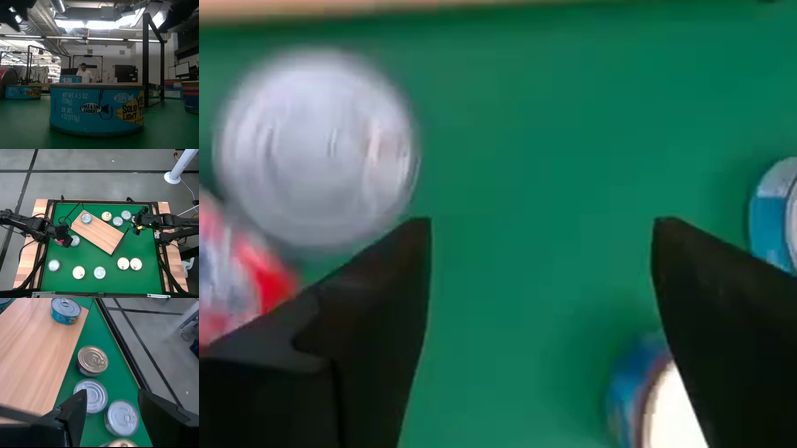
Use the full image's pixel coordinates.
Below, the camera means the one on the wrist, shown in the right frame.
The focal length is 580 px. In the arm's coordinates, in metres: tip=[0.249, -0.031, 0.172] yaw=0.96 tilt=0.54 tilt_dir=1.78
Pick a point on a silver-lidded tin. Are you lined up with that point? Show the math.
Silver-lidded tin: at (316, 150)
Spot straight below the gripper: (363, 195)
Offset right in the image ≈ -0.020 m
Offset up in the image ≈ 0.019 m
Image right, in the arm's axes = (cos(yaw), sin(yaw)) = (cos(0.96), sin(0.96)) = (0.574, 0.819)
Image up, in the arm's axes = (-sin(yaw), cos(yaw)) = (-0.819, 0.574)
Move = offset right × image right + offset up × image up = -0.020 × (0.574, 0.819) + 0.019 × (-0.819, 0.574) = (-0.027, -0.005) m
New position = tip + move = (0.249, -0.031) + (-0.027, -0.005) = (0.222, -0.036) m
Length of the move = √((-0.027)² + (-0.005)²) = 0.027 m
Lined up (within 0.02 m)? 0.027 ≥ 0.02, so no
